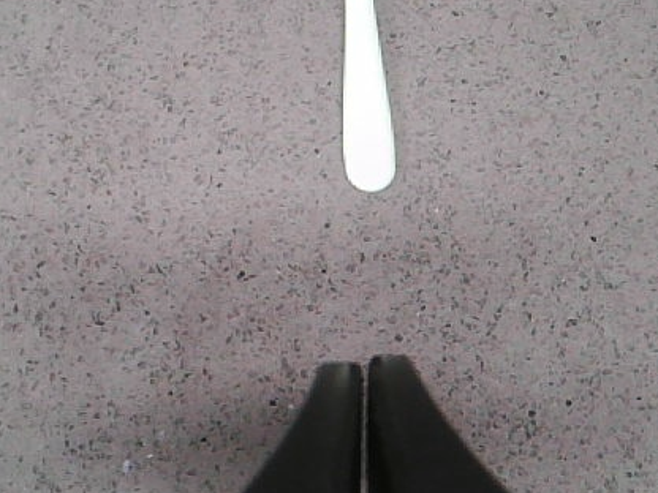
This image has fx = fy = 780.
Point (170, 24) closer than 0.8 m to the lens? yes
Of point (552, 417) and point (402, 406), which sits deeper in the scene? Tell me briefly. I think point (552, 417).
What's the camera depth reading for point (108, 92)? Tell me briefly. 0.331 m from the camera.
I need the actual distance from the spoon @ (364, 45) to point (552, 417), not the on-screen one. Tell me briefly. My estimate is 0.172 m.
Please compute the straight-line distance between point (108, 92) and point (402, 406). Tell me briefly. Somewhere around 0.267 m.
what is distance of the spoon @ (364, 45) to the camera
Tell me briefly. Around 0.334 m.
